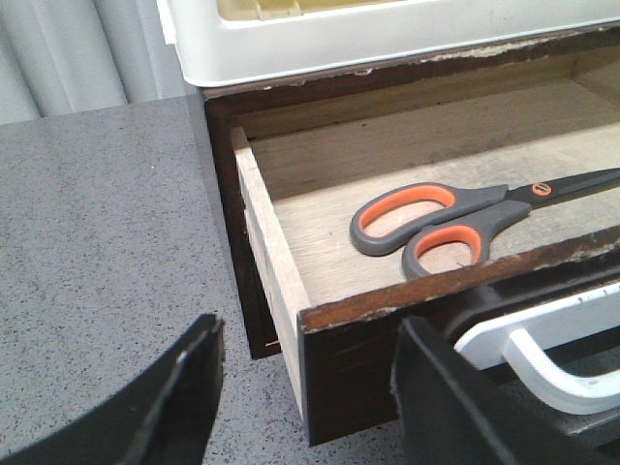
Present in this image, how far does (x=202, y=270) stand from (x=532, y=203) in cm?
28.2

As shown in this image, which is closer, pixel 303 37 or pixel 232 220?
pixel 303 37

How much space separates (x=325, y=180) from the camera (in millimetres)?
315

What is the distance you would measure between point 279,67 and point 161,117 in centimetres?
50.3

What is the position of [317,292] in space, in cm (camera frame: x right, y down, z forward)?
(0.3, 4.3, 25.0)

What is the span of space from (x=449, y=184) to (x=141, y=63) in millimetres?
567

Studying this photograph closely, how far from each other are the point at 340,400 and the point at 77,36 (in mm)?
665

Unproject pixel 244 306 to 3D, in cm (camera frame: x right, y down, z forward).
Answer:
(-4.5, 6.4, 32.0)

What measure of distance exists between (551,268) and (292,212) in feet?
0.54

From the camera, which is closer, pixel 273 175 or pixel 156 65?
pixel 273 175

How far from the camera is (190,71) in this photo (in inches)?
9.35

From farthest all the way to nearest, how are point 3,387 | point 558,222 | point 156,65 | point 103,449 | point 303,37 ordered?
point 156,65, point 3,387, point 558,222, point 303,37, point 103,449

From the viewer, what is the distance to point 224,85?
0.776 feet

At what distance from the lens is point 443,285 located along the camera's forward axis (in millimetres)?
158

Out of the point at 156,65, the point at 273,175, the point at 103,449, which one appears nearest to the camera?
the point at 103,449

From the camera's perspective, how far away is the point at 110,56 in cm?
69.5

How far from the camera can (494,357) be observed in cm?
17.7

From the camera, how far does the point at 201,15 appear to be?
21.8 cm

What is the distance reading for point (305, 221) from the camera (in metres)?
0.29

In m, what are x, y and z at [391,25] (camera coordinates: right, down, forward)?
(0.042, -0.096, 0.248)

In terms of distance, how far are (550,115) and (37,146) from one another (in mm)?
613

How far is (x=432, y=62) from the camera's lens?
25.8 cm

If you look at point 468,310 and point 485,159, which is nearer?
point 468,310
